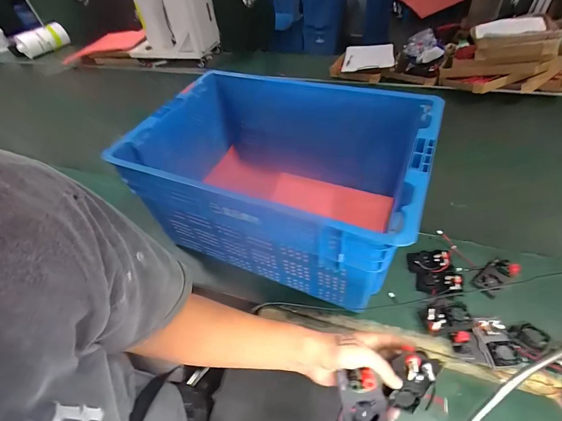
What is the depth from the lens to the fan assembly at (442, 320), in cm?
59.3
